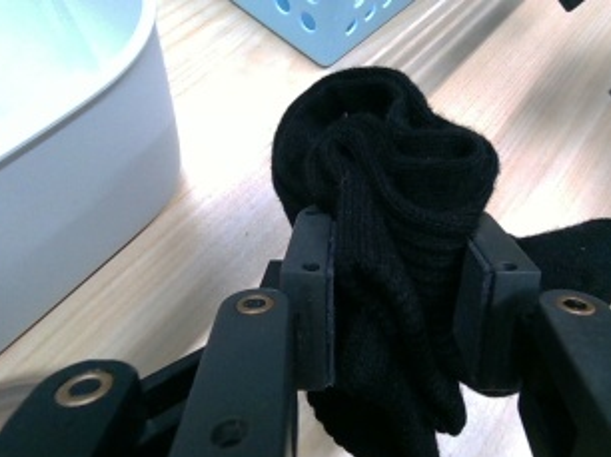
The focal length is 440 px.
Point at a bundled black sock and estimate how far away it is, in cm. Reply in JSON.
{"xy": [378, 162], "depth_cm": 8.8}
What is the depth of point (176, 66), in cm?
19.8
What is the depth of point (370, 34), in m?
0.229
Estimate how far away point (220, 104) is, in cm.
19.5
